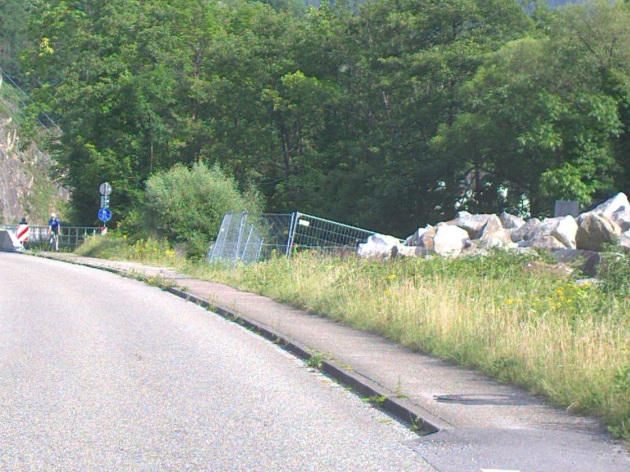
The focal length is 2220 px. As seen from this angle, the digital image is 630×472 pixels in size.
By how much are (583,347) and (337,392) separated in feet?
8.55

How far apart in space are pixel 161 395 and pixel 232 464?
589 centimetres

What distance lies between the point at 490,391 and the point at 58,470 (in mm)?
6680

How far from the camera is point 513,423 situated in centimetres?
1707

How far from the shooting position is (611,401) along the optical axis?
1743cm

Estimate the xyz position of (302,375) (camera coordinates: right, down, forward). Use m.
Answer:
(-0.14, 1.46, 23.36)

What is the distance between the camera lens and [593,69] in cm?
7996

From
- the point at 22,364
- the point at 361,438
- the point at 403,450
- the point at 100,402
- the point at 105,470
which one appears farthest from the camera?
the point at 22,364

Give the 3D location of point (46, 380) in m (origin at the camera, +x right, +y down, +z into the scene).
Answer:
(-2.72, 1.45, 22.41)

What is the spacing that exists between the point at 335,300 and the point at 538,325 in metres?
13.9

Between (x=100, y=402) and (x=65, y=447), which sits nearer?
(x=65, y=447)

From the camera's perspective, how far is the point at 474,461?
1501 cm

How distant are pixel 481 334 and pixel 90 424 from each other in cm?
720

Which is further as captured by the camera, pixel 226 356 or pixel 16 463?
pixel 226 356

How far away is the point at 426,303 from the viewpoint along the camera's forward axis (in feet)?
96.4

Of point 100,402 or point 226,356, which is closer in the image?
point 100,402

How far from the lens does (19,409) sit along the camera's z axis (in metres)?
18.9

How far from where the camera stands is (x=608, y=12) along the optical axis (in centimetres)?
7479

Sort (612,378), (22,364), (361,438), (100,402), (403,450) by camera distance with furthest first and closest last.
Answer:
1. (22,364)
2. (100,402)
3. (612,378)
4. (361,438)
5. (403,450)

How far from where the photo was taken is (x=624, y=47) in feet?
241

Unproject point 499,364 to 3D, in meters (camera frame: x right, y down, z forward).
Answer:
(1.86, 1.28, 22.56)

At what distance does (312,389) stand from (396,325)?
8880 mm

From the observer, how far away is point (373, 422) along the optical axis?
1791 cm
